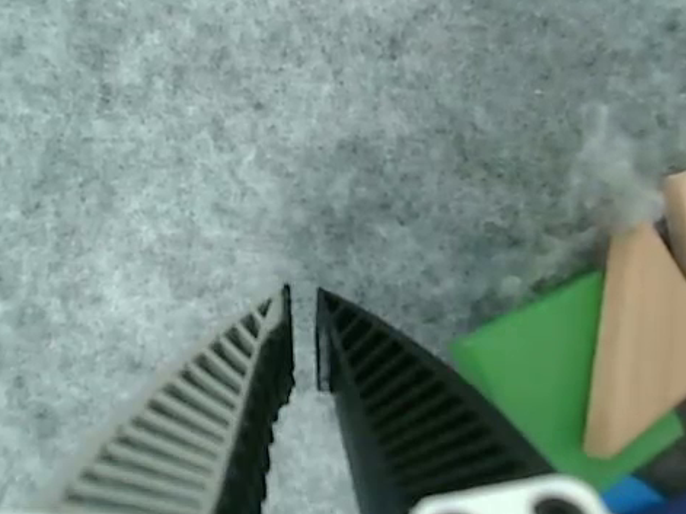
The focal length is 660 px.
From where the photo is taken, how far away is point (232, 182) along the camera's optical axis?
5.06 inches

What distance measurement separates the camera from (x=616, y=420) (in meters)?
0.115

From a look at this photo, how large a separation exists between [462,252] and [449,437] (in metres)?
0.048

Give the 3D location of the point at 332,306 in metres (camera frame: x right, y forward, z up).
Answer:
(-0.002, 0.119, -0.009)

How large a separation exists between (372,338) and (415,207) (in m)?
0.032

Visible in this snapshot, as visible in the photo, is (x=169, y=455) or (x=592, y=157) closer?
(x=169, y=455)

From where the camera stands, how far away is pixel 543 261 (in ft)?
0.426

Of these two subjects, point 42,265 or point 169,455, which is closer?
point 169,455

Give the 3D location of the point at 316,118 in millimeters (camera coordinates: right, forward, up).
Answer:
(-5, 127, 27)

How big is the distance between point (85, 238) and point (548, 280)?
0.090 metres

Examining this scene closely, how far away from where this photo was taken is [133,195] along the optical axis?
129 millimetres

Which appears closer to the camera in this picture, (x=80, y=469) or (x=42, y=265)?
(x=80, y=469)

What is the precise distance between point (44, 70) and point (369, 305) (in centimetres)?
7.7

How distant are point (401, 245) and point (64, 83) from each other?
0.072 m

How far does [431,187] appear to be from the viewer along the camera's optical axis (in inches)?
5.05

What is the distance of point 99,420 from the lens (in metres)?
0.134

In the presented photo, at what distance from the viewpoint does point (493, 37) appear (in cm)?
12.5

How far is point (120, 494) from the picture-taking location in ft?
0.263

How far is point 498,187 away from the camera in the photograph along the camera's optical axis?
12.8cm

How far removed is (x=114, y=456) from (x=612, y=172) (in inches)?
3.95

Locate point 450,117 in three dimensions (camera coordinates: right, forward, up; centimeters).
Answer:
(2.1, 12.7, 2.7)
